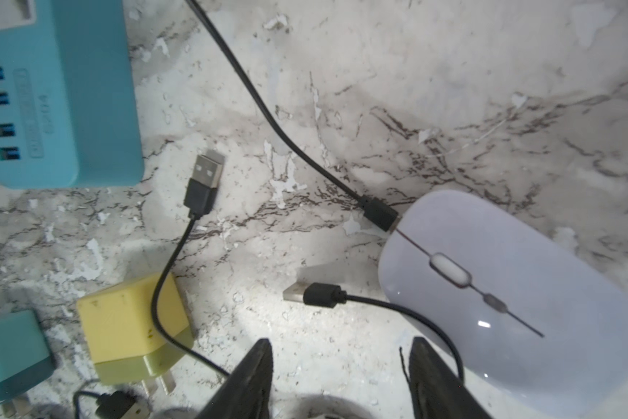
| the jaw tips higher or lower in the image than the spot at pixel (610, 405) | higher |
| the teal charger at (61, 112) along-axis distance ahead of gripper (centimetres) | 4.5 |
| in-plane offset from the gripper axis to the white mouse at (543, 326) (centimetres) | 7.6 to the right / 1.4 up |
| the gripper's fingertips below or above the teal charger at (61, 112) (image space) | below |
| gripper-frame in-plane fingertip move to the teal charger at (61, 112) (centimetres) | 11.5 to the left / 7.9 up |
